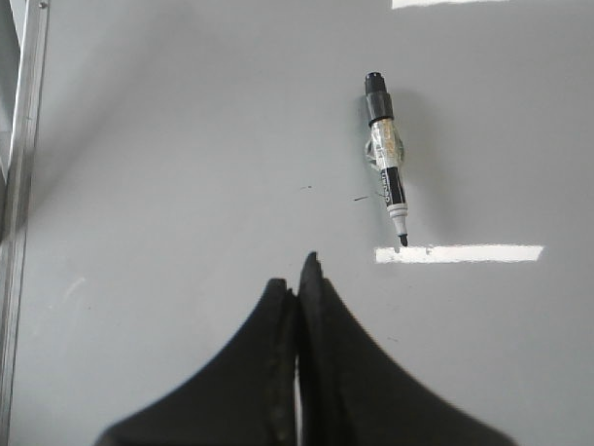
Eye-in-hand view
For this image, determine the depth of the spot at (x=219, y=73).
[A] 21.9 cm
[B] 40.3 cm
B
What is the distance between the camera and the spot at (x=274, y=264)?
[A] 145.3 cm
[B] 37.4 cm
[C] 73.7 cm
B
Where along the depth axis is the spot at (x=533, y=169), counting from the camera?
[A] 16.8 cm
[B] 79.3 cm
[C] 7.7 cm
[D] 36.5 cm
D
Find the distance between the marker pen at (x=387, y=158) and the camera.
[A] 24.7 cm
[B] 35.2 cm
[C] 50.3 cm
[D] 17.3 cm
B
Tell me the distance between the camera and the spot at (x=520, y=171).
[A] 25.9 cm
[B] 36.6 cm
[C] 18.3 cm
[D] 51.8 cm
B
What depth does the camera see the spot at (x=423, y=288) at?
[A] 7.4 cm
[B] 36.0 cm
[C] 12.6 cm
[D] 21.3 cm
B
Where along the depth axis is the spot at (x=21, y=343), counting from the camera?
[A] 38.3 cm
[B] 65.5 cm
A
What's the distance to the spot at (x=17, y=297) from the camera position?
[A] 15.8 cm
[B] 24.8 cm
[C] 10.1 cm
[D] 38.8 cm
D
